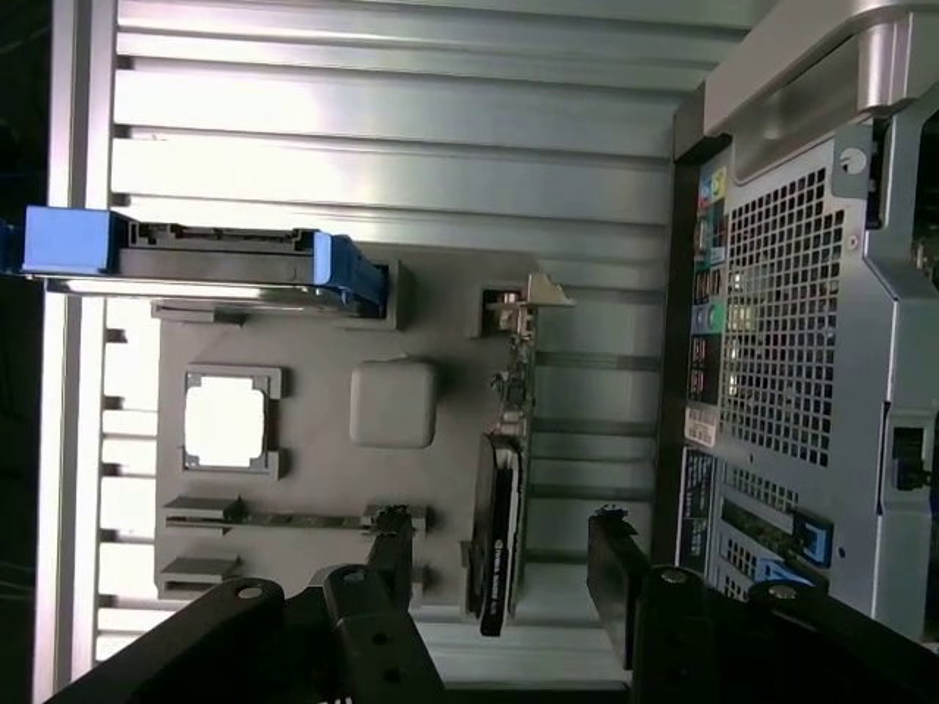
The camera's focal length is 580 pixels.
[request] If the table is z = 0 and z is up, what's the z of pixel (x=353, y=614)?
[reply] roughly 25.2 centimeters
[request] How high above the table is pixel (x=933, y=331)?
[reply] roughly 16.8 centimeters
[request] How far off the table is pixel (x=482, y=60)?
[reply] roughly 0.0 centimeters
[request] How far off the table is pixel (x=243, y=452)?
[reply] roughly 2.2 centimeters
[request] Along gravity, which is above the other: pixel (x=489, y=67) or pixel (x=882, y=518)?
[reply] pixel (x=882, y=518)
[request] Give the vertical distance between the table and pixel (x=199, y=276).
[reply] roughly 15.5 centimeters
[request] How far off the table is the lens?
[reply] roughly 34.2 centimeters
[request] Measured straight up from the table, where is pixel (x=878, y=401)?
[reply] roughly 16.4 centimeters
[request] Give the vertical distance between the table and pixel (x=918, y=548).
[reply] roughly 16.8 centimeters
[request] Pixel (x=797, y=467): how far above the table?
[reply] roughly 12.3 centimeters
